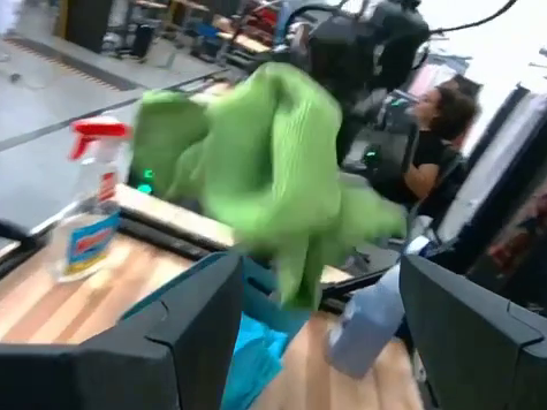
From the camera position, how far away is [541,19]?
3782 mm

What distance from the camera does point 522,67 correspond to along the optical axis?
3.994m

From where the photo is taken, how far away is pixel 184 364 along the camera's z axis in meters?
0.063

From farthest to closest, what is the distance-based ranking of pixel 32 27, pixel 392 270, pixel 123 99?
pixel 32 27 → pixel 123 99 → pixel 392 270

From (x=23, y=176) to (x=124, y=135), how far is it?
7.191 feet

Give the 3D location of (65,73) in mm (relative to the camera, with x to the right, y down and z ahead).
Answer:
(-2266, -1437, 4159)

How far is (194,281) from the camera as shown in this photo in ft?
0.276

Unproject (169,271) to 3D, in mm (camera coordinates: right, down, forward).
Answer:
(-200, 128, 732)

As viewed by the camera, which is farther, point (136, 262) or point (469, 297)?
point (136, 262)

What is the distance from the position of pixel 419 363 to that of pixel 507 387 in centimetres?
80.1

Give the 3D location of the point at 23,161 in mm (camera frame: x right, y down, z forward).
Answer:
(-1604, -278, 2463)

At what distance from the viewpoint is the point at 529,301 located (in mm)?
2237

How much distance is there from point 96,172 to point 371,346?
1.740 ft

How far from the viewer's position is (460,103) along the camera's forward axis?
6.747 ft

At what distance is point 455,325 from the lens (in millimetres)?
75

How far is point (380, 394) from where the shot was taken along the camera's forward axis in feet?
2.123

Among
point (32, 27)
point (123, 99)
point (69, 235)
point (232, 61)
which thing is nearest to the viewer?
point (69, 235)

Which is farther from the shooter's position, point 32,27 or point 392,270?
point 32,27

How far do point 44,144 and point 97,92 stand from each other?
4.854 feet

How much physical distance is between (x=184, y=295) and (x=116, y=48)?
6.123 metres

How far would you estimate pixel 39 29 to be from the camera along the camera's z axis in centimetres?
505.1

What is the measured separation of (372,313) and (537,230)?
7.794 feet

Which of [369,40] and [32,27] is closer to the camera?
[369,40]
